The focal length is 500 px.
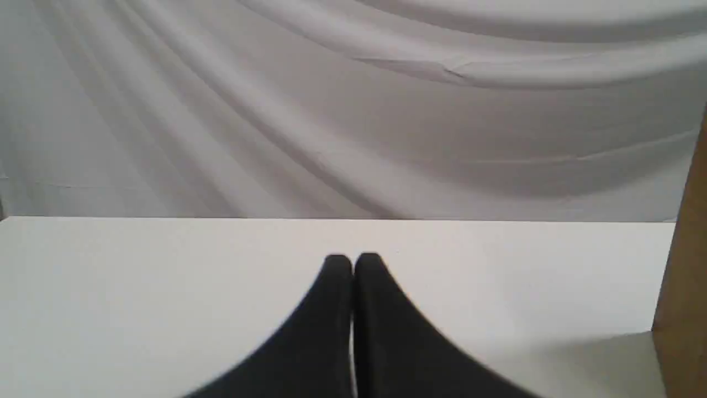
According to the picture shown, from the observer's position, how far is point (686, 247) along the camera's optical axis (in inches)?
16.66

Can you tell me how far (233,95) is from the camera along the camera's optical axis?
43.06 inches

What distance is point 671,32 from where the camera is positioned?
42.31 inches

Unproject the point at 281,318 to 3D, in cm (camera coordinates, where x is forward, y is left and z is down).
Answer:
(50.7, 6.7, 15.1)

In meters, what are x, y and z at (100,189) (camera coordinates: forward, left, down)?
(1.164, 0.573, 0.045)

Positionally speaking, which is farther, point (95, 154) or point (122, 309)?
point (95, 154)

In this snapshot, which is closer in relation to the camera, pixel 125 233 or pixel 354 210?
pixel 125 233

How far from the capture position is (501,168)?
47.79 inches

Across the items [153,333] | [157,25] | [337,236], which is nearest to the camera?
[153,333]

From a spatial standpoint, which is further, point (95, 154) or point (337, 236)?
point (95, 154)

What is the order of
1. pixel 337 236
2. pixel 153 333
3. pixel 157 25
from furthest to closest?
pixel 157 25 > pixel 337 236 > pixel 153 333

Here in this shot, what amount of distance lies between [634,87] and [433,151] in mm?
467

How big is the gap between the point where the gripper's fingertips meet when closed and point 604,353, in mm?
424

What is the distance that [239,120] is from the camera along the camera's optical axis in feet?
3.67

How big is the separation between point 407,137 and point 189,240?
0.62 meters

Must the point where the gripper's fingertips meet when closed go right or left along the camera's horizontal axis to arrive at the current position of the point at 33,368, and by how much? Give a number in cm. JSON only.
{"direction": "left", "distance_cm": 28.2}

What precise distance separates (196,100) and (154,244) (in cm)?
50.3

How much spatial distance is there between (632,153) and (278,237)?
3.151 ft

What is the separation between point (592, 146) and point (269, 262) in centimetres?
91.5

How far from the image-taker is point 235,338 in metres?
0.48

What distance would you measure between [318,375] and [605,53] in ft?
3.96

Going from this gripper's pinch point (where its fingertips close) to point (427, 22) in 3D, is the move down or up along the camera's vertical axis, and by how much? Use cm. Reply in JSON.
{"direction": "up", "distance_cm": 34.6}

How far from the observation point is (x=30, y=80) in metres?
1.07

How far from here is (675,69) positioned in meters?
1.11

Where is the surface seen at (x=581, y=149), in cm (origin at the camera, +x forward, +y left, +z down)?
(120.2, -56.0, -4.9)

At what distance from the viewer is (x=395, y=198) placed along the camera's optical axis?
3.999ft

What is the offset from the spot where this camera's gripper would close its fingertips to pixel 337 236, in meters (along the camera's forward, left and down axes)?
(0.562, 0.016, 0.062)
